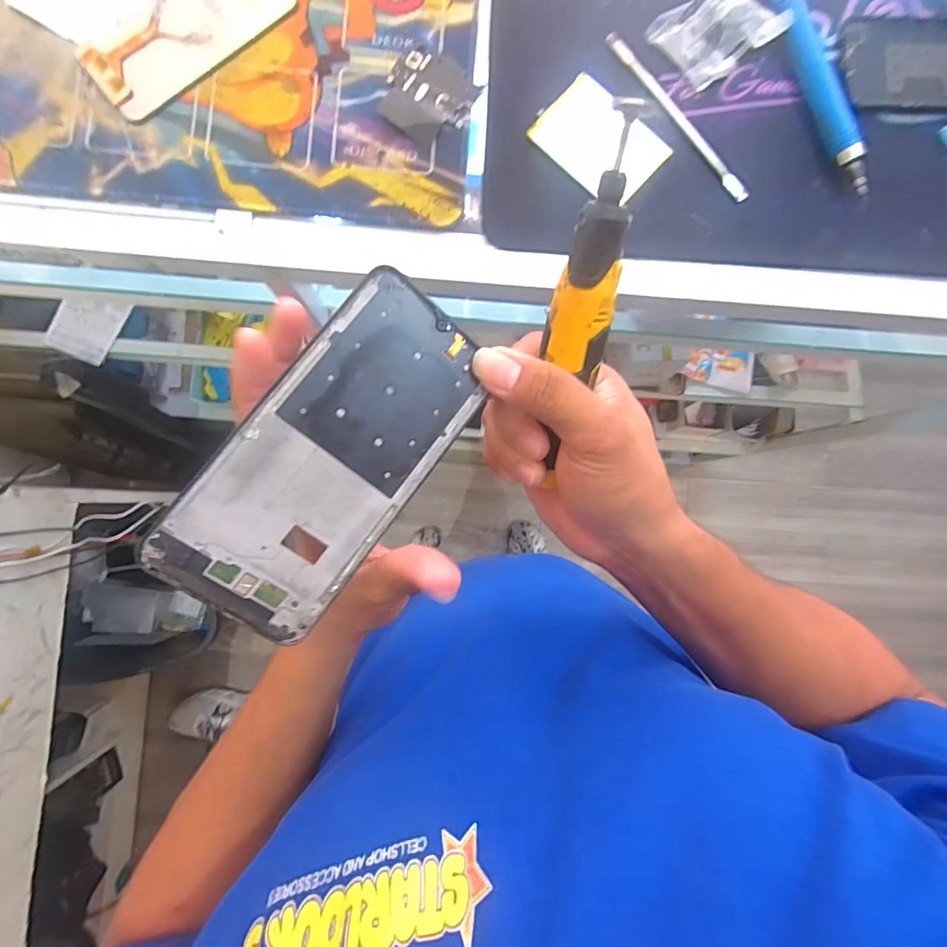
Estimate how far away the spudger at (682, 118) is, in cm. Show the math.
Edge pixels: (608, 36), (744, 200)
Actual size ≈ 16.4 cm
Size in the image = √((744 - 608)² + (200 - 36)²) = 213 px
Focal length ≈ 450 px
Depth = focal length · actual size / size in the image = 450 · 16.4 / 213 = 34.6 cm
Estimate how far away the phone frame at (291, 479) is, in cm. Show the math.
Edge pixels: (449, 318), (206, 604)
Actual size ≈ 16.1 cm
Size in the image = √((449 - 206)² + (604 - 318)²) = 375 px
Depth = focal length · actual size / size in the image = 450 · 16.1 / 375 = 19.3 cm
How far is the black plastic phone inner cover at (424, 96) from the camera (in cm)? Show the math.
Edge pixels: (387, 78), (468, 118)
Actual size ≈ 6.8 cm
Size in the image = √((468 - 387)² + (118 - 78)²) = 90 px
Depth = focal length · actual size / size in the image = 450 · 6.8 / 90 = 34.0 cm
